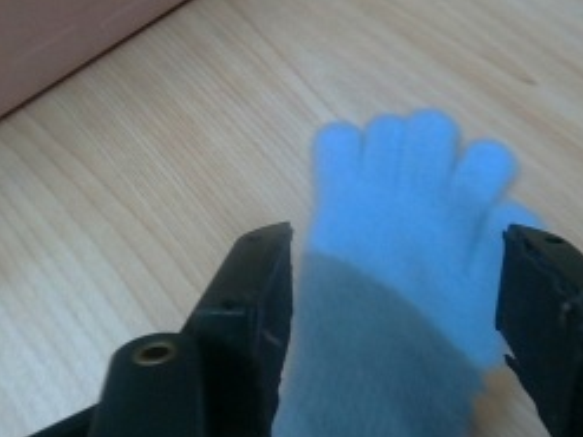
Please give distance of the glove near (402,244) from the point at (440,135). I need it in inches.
1.9 inches
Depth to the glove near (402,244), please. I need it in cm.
17.1 centimetres
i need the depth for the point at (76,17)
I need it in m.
0.216 metres
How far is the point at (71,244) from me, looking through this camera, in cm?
19.8 centimetres
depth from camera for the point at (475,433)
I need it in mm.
149 millimetres
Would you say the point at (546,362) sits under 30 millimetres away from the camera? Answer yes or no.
no
